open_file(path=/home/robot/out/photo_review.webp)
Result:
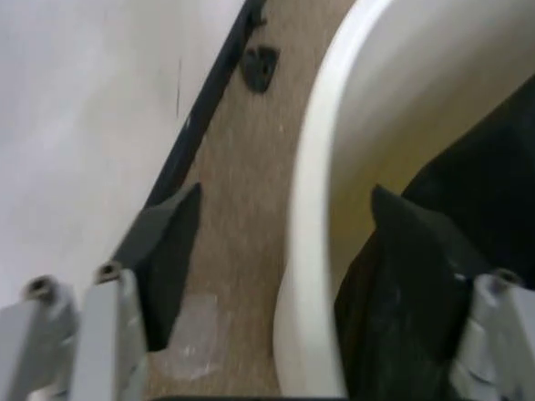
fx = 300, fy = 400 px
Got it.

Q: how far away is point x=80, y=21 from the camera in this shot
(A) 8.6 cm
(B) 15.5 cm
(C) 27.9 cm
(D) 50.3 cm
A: B
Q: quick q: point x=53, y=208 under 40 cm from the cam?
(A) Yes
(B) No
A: A
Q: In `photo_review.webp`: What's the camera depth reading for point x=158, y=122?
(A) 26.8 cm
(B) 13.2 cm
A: A
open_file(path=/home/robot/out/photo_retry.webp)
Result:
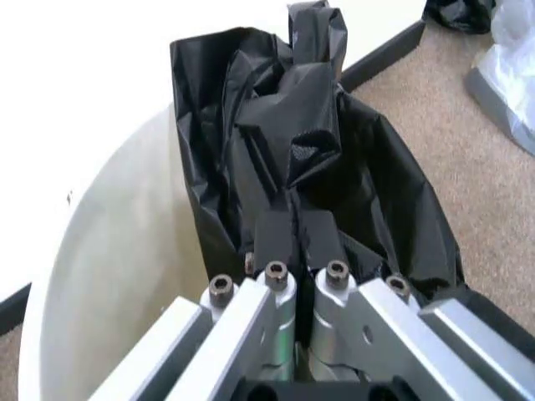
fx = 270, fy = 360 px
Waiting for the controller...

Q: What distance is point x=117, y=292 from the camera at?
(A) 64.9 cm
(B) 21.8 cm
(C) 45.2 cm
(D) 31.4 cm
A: B
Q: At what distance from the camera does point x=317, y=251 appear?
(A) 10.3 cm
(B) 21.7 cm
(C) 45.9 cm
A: A
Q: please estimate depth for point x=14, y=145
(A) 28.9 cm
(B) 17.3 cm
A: A
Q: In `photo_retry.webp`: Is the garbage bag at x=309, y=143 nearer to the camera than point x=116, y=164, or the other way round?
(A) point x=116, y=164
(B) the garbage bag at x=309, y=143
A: B
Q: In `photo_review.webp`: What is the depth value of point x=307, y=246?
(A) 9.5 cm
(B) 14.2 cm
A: A
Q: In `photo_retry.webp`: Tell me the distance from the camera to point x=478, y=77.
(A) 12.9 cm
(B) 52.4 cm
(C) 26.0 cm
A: B
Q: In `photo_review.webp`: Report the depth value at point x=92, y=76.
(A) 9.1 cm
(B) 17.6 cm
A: B
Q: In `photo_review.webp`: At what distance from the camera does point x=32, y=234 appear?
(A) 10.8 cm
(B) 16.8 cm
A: B
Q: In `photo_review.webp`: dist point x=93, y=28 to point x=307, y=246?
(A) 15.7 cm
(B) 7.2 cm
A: A
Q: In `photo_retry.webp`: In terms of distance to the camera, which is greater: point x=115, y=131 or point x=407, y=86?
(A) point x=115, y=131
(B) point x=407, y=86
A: B
